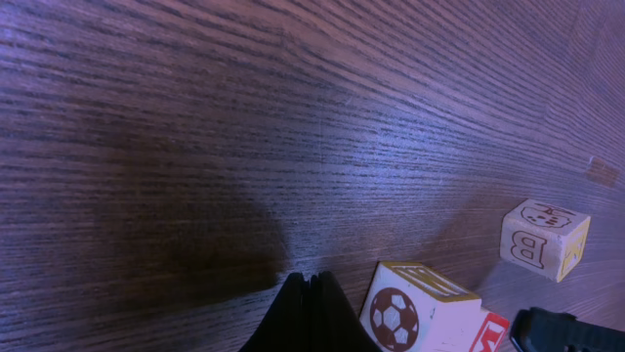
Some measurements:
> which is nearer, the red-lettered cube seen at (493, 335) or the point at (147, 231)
point at (147, 231)
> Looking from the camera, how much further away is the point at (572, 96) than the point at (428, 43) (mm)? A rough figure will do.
78
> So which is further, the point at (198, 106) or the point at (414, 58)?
point at (414, 58)
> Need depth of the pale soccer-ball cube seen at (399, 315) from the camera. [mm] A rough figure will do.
113
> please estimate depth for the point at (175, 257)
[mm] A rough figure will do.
81
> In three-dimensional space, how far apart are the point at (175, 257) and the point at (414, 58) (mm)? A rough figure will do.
98
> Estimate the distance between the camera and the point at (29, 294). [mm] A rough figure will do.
66
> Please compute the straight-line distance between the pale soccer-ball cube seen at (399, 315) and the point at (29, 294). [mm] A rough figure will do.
105
